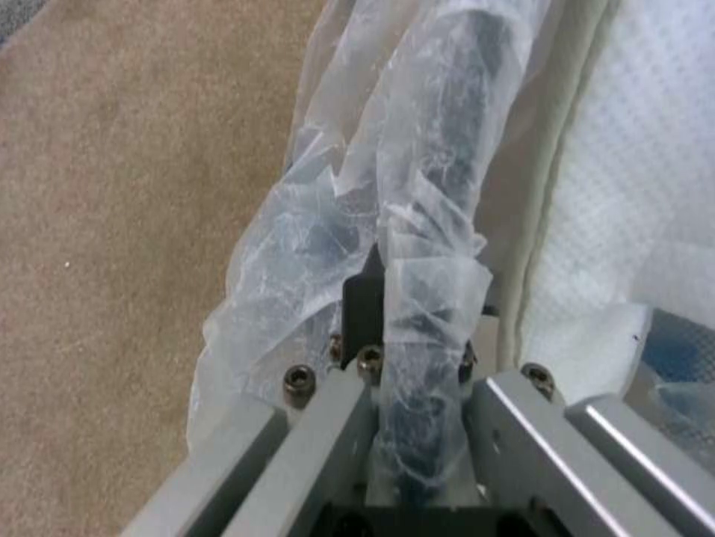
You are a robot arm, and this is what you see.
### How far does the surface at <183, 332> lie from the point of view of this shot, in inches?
13.8 inches

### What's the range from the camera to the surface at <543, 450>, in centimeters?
7.2 centimeters

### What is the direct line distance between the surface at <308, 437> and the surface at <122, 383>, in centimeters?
33.8 centimeters

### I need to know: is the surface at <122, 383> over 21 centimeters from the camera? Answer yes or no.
Yes

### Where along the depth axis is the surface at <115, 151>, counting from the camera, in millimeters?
382 millimeters

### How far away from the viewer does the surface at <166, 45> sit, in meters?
0.414 meters

